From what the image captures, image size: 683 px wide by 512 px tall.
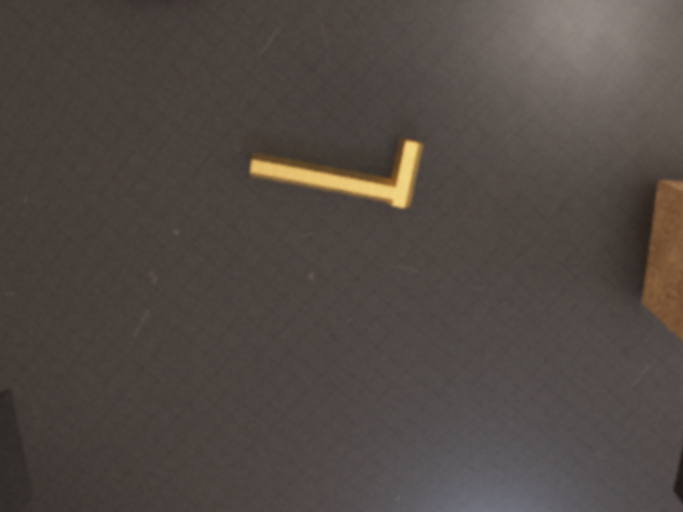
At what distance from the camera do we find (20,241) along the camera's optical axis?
29.6cm

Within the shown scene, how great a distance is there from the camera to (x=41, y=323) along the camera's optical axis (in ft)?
1.006

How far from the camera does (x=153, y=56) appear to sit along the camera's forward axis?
10.74 inches

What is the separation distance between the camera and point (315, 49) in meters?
0.270

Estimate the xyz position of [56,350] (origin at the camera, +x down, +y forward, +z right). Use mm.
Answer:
(45, 310, -135)

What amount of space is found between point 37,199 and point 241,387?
4.91 inches

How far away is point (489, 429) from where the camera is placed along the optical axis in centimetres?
31.2

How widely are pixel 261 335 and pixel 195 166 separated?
0.258ft

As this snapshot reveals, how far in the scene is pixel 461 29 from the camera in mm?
266

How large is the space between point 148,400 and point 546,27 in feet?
0.791

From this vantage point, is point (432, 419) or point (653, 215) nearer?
point (653, 215)

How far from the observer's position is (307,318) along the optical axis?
30.0 centimetres

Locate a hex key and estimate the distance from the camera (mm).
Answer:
(347, 179), 275 mm

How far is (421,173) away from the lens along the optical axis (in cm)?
28.2

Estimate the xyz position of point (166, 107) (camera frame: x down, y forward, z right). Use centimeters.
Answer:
(-6.1, 27.8, -7.2)

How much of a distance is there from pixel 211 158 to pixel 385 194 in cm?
7.3
